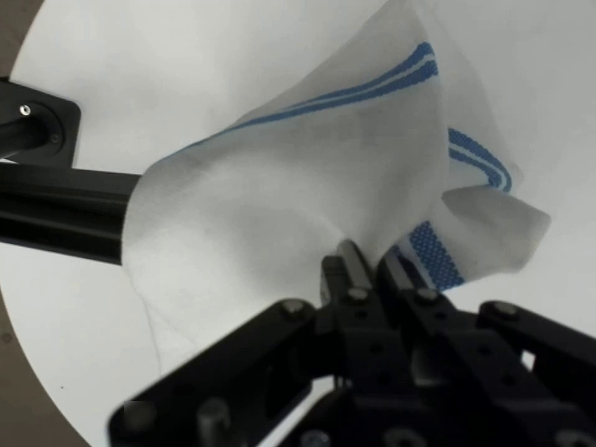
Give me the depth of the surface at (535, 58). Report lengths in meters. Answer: Approx. 0.452 meters.
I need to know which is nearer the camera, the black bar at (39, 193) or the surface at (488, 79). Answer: The black bar at (39, 193).
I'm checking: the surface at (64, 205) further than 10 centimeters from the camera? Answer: Yes.
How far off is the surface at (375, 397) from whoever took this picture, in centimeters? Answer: Approx. 8.4 centimeters.
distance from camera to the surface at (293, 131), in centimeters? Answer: Approx. 18.3 centimeters.
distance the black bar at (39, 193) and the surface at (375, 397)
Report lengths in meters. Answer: Approx. 0.217 meters.
